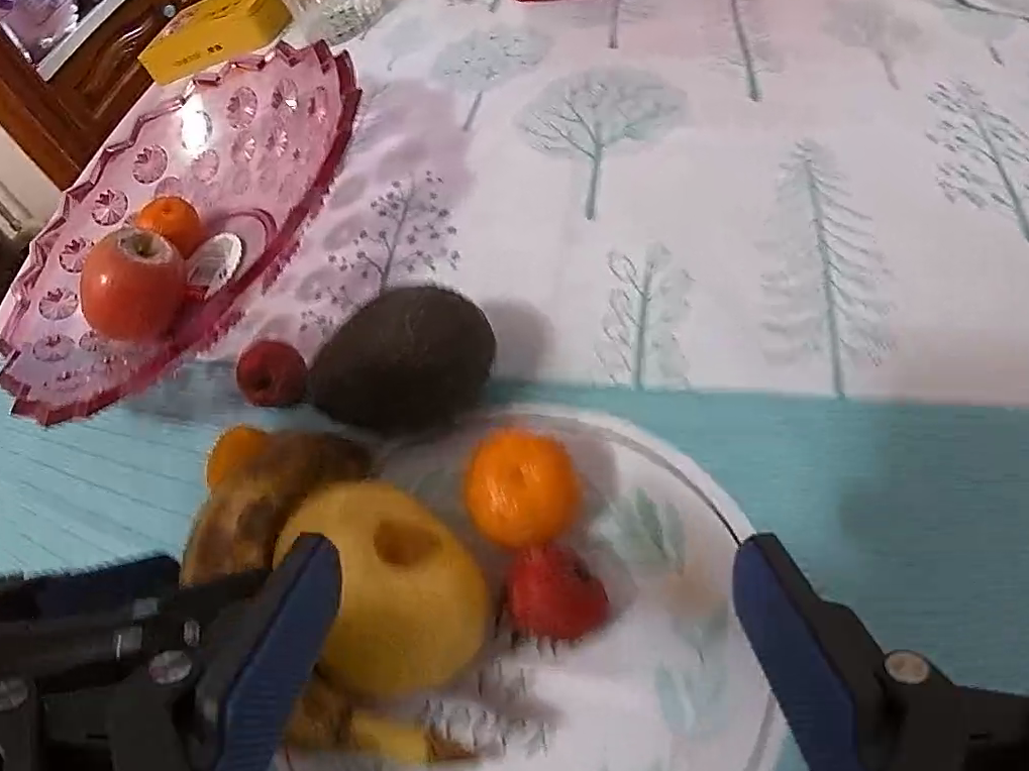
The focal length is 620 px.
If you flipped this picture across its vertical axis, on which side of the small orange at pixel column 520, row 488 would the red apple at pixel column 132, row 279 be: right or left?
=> Right.
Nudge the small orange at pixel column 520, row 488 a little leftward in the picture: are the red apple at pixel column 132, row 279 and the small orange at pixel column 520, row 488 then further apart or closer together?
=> Closer together.
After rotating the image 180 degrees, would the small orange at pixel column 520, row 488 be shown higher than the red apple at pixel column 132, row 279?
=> Yes.
